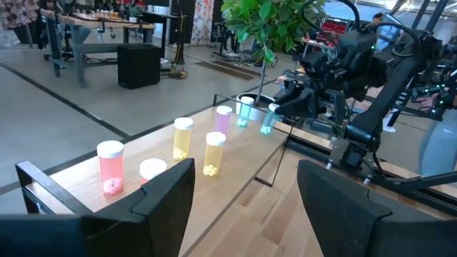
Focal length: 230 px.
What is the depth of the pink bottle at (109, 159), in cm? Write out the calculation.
Real size ~ 6.5 cm
Edges: (109, 140), (109, 195)
Size in pixels = 195 - 140 = 55 px
Distance from the camera = focal length * real size / size in pixels = 230 * 6.5 / 55 = 27.2 cm
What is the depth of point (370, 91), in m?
0.491
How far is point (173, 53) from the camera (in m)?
5.086
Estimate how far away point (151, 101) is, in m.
3.041
